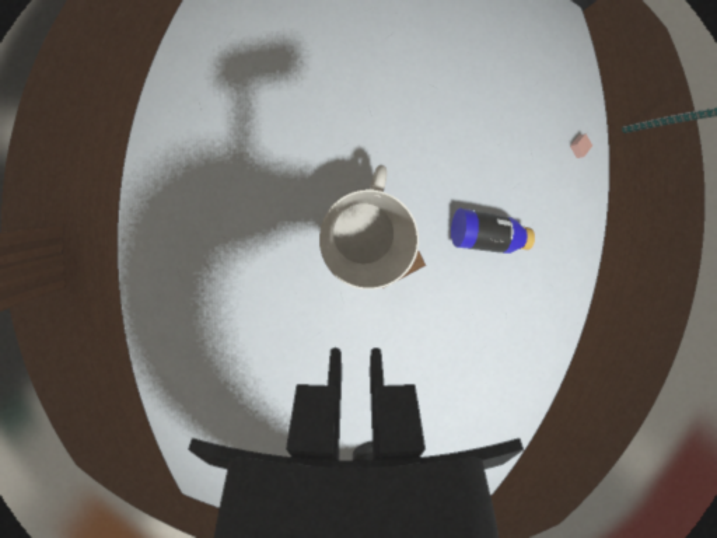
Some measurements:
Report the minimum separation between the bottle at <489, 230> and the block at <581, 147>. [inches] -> Around 7 inches.
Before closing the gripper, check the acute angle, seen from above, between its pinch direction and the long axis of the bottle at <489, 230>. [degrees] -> Around 5°.
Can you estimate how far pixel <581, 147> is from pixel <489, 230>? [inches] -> Around 10 inches.
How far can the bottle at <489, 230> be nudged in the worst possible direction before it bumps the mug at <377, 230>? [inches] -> Around 3 inches.
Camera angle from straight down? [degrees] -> Around 11°.
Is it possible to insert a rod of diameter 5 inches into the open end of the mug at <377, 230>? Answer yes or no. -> No.
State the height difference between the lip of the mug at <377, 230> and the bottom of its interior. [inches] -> Around 4 inches.
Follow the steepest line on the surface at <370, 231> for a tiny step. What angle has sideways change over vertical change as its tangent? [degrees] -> Around 90°.
